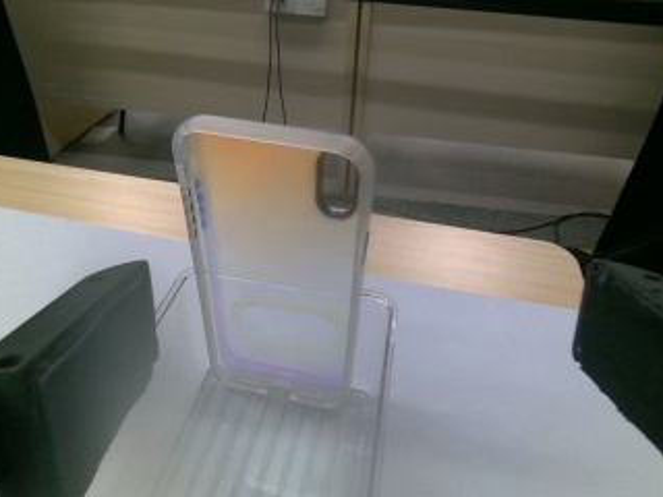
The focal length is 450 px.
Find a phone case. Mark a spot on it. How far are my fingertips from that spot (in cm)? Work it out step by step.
Where the fingertips would meet: pixel (360, 274), depth ≈ 11.2 cm
Phone case: pixel (278, 222), depth ≈ 17.7 cm
Ahead = object depth - fingertip depth = 17.7 - 11.2 = 6.5 cm
Right of the fingertips ≈ -2.7 cm
Down from the fingertips ≈ -1.6 cm
Total distance = sqrt(ahead^2 + right^2 + down^2) = sqrt(6.5^2 + (-2.7)^2 + (-1.6)^2) = 7.2 cm
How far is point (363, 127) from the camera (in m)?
1.43
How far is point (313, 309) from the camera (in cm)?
20.5
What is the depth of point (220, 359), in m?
0.24
